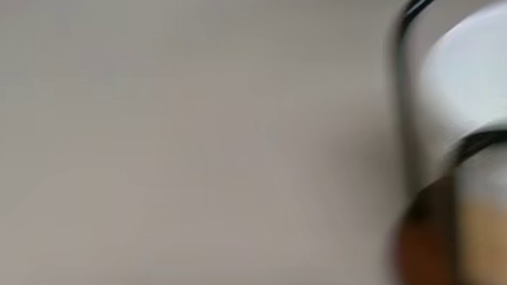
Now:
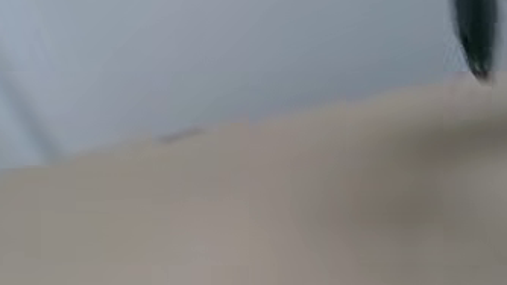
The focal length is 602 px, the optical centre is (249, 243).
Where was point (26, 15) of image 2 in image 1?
out of view
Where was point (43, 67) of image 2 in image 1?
out of view
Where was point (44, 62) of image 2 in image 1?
out of view
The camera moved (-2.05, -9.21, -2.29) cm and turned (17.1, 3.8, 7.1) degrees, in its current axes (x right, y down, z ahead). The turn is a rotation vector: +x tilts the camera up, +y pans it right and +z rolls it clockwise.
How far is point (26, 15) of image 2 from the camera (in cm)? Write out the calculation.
Match in image 1: out of view, so can't triangulate
Depth ≈ 84.6 cm
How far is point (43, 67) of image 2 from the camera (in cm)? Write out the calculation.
Match in image 1: out of view, so can't triangulate
Depth ≈ 88.8 cm
